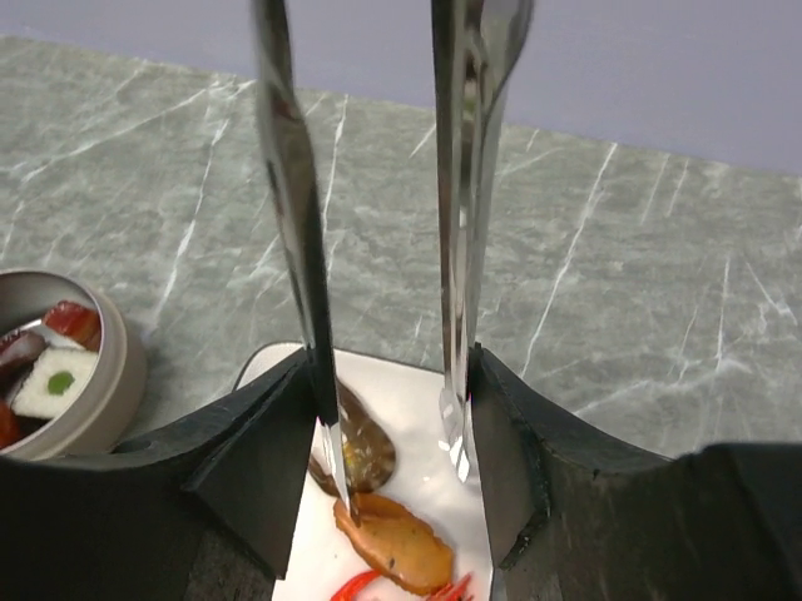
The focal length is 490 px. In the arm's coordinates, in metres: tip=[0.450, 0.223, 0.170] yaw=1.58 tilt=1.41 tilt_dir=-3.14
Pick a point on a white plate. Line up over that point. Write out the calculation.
White plate: pixel (399, 395)
Where the gripper would land: (394, 463)
Gap right in the image: about 0.001 m
Gap up in the image: about 0.037 m
Image right, in the arm's axes = (cos(yaw), sin(yaw)) = (cos(1.58), sin(1.58)) = (-0.009, 1.000)
Image up, in the arm's axes = (-sin(yaw), cos(yaw)) = (-1.000, -0.009)
Move = gap right * image right + gap up * image up = 0.001 * (-0.009, 1.000) + 0.037 * (-1.000, -0.009) = (-0.037, 0.001) m
New position = tip + move = (0.450, 0.223) + (-0.037, 0.001) = (0.413, 0.224) m
Length of the move = sqrt((-0.037)^2 + 0.001^2) = 0.037 m
Already lined up (within 0.02 m)? 0.037 >= 0.02, so no
